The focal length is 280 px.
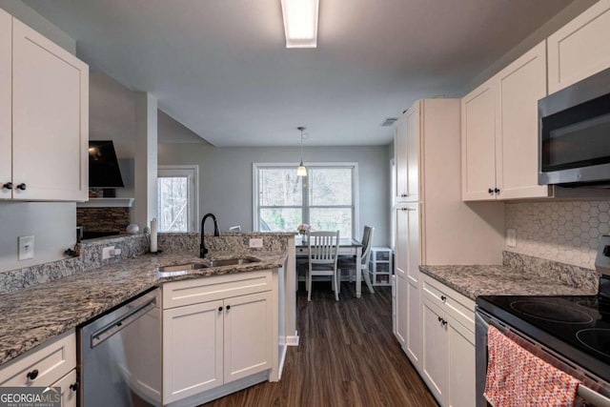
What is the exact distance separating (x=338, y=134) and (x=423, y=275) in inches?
115

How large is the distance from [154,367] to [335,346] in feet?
5.20

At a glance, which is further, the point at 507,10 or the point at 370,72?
the point at 370,72

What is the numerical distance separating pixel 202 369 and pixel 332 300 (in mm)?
2375

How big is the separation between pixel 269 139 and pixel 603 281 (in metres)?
4.17

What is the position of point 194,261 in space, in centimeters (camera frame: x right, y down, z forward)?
(-86, 45, 217)

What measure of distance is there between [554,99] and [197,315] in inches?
85.7

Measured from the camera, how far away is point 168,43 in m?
1.90

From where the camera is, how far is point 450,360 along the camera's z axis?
1583 millimetres

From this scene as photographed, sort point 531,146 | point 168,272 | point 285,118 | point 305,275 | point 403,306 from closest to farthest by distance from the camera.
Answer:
point 531,146 < point 168,272 < point 403,306 < point 285,118 < point 305,275

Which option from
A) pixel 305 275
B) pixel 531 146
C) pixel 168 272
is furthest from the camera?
pixel 305 275

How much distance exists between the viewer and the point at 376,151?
514 cm

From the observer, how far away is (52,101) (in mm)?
1304

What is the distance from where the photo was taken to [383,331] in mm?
2922

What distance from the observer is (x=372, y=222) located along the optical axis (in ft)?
16.8

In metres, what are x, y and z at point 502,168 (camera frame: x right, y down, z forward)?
(1.13, -0.20, 1.59)

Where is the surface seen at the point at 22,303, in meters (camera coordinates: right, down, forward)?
(-1.22, 0.43, 1.20)

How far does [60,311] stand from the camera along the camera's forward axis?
3.64 feet

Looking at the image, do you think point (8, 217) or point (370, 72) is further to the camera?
point (370, 72)

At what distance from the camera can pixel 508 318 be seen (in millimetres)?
1131

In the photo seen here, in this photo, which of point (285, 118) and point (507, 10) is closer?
point (507, 10)

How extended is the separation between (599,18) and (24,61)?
2.33 meters

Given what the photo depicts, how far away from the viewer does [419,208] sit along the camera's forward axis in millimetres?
2010
